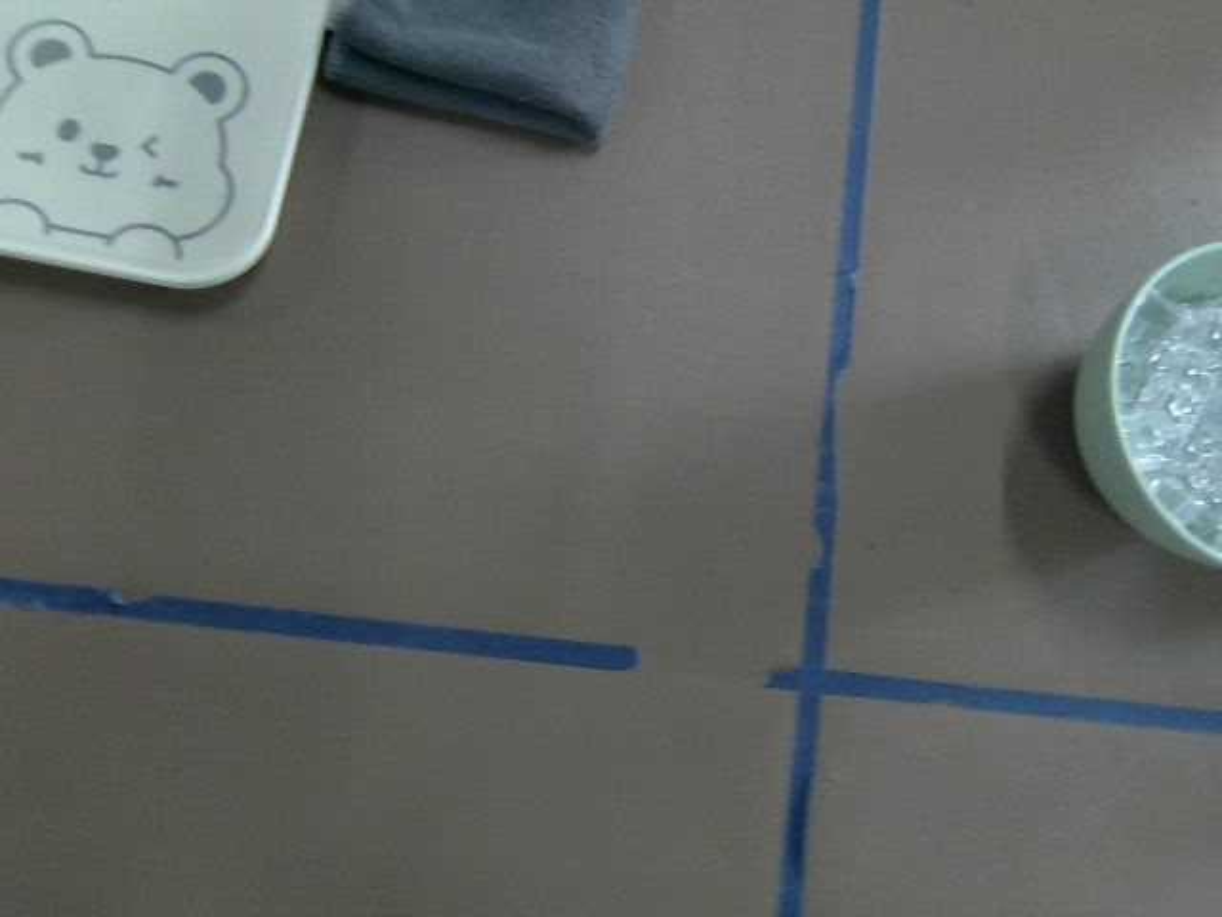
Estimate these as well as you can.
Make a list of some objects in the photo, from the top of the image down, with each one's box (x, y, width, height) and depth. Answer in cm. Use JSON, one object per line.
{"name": "white bear tray", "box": [0, 0, 328, 287], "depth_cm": 35.1}
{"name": "blue tape", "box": [779, 0, 101, 917], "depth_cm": 35.8}
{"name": "gray cloth", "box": [325, 0, 315, 145], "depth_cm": 36.5}
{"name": "light green bowl", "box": [1075, 243, 147, 324], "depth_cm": 36.2}
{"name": "blue tape", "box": [0, 579, 640, 93], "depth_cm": 32.0}
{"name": "blue tape", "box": [766, 669, 36, 23], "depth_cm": 35.6}
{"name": "blue tape", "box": [823, 671, 399, 65], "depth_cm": 35.9}

